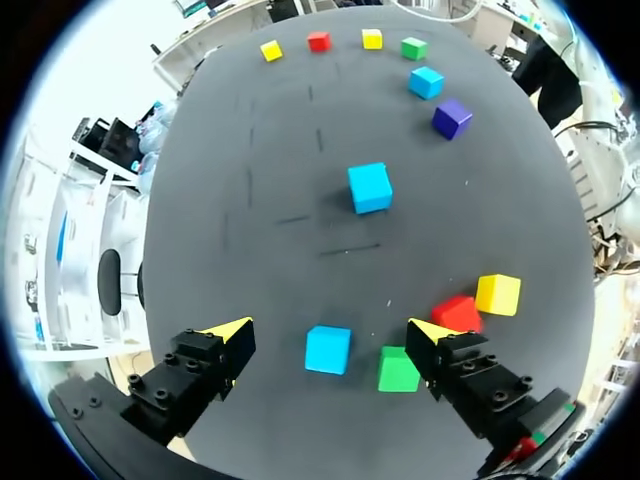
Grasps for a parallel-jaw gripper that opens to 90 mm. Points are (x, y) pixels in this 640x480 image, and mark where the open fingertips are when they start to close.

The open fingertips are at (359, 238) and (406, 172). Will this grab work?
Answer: No

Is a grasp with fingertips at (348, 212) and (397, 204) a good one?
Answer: Yes

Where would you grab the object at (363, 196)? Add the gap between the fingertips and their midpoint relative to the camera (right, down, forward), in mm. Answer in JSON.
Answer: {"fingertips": [[340, 199], [398, 188]], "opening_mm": 53, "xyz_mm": [35, -44, 178]}

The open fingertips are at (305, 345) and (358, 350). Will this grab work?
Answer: Yes

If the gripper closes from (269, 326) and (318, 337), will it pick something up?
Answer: No

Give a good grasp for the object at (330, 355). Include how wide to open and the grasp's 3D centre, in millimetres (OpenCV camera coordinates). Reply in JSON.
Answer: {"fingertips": [[301, 342], [363, 347]], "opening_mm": 52, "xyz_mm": [2, 83, 160]}

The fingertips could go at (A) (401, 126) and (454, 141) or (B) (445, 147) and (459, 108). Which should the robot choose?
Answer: B

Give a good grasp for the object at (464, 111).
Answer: [[425, 115], [472, 130]]

